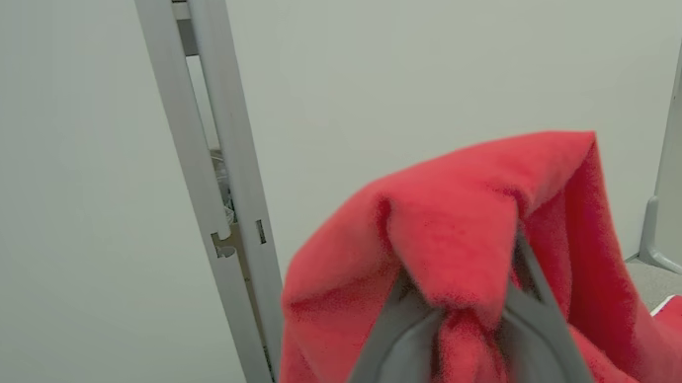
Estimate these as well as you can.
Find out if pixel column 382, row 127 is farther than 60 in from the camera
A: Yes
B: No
B
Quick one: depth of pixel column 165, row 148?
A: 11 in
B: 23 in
B
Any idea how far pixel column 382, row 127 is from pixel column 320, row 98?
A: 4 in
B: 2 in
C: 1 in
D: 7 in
A
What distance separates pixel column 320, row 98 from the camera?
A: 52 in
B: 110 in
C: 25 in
C
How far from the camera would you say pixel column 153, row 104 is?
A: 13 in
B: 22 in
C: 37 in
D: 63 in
B
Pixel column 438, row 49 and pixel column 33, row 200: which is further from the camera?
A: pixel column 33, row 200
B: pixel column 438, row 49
B
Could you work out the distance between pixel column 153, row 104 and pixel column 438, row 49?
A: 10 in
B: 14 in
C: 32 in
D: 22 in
B
